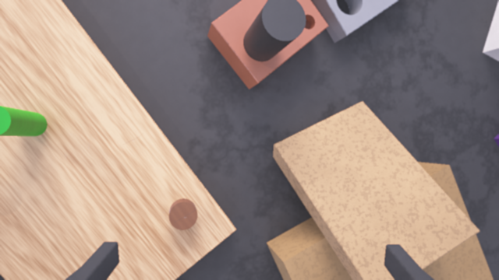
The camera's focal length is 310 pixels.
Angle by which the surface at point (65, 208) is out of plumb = 90°
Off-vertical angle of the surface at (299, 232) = 0°
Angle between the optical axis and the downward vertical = 13°
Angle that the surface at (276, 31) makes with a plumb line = 90°
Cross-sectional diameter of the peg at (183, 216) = 0.6 inches
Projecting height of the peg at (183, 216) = 0.4 inches
